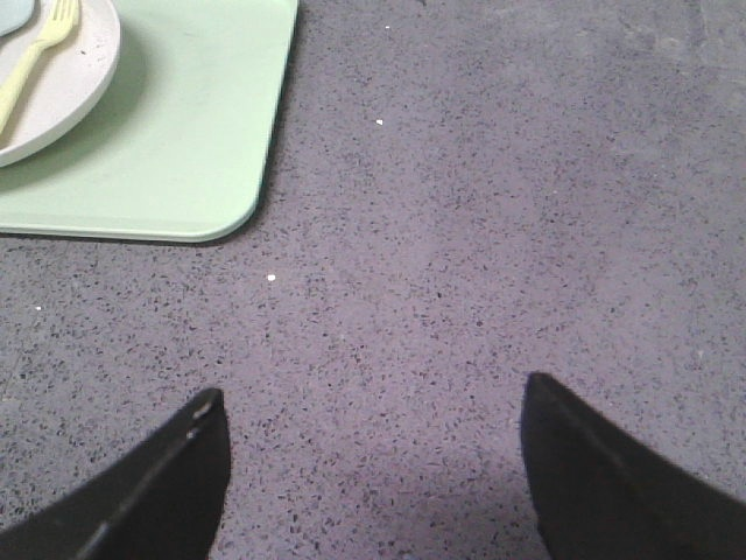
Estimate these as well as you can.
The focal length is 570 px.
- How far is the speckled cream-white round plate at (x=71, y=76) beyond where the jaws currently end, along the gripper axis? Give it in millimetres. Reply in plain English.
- The along-axis distance from the fingertips to the speckled cream-white round plate at (x=71, y=76) works out to 335 mm.
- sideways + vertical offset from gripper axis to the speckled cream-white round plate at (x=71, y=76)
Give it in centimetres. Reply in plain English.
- To line the gripper up with the speckled cream-white round plate at (x=71, y=76) in its own frame, it should move 21.8 cm left and 5.3 cm up.
